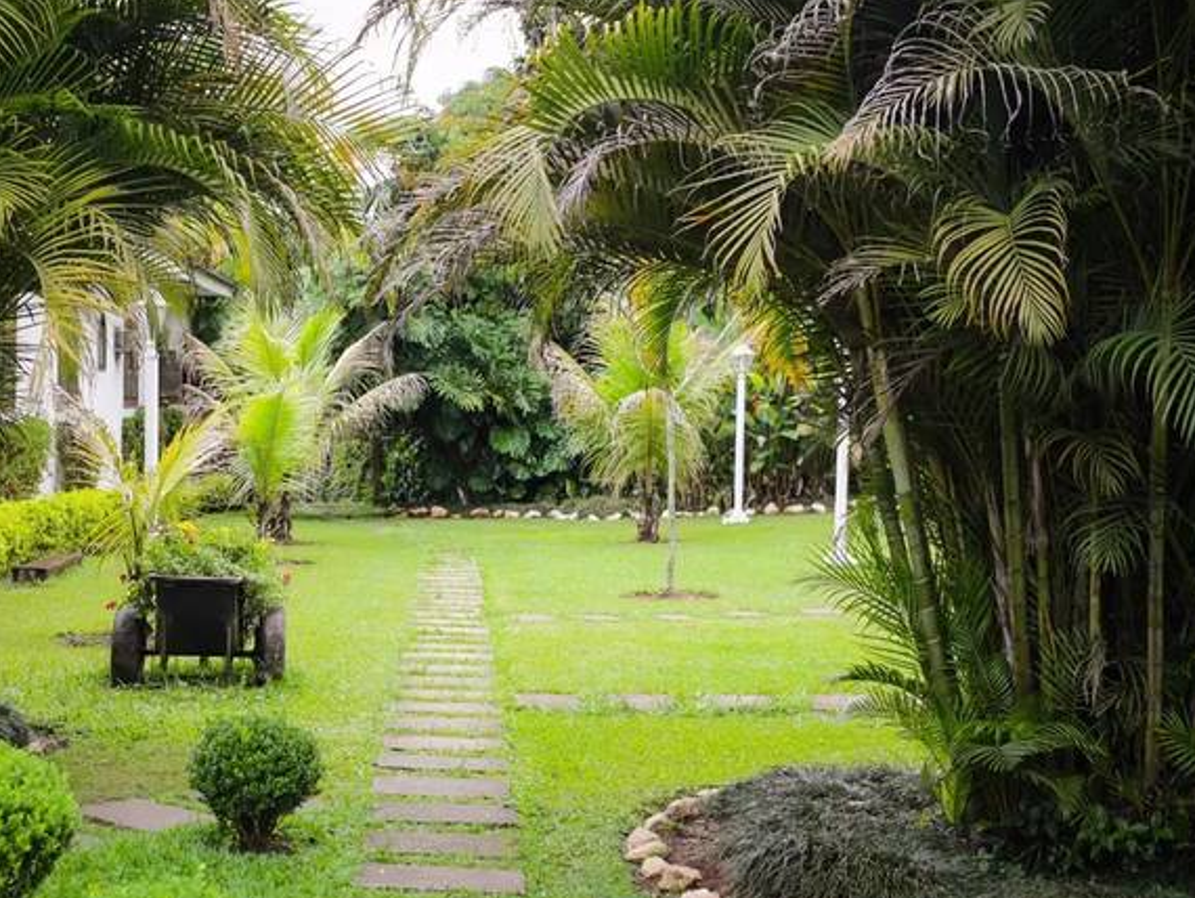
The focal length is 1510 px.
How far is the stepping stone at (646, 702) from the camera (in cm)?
957.8
